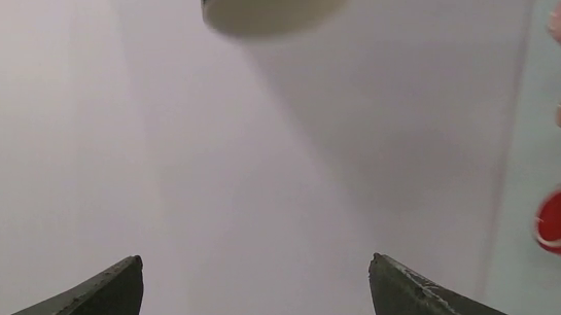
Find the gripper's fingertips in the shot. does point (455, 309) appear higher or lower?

Lower

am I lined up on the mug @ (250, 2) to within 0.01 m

No

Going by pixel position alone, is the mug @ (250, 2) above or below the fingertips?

Above

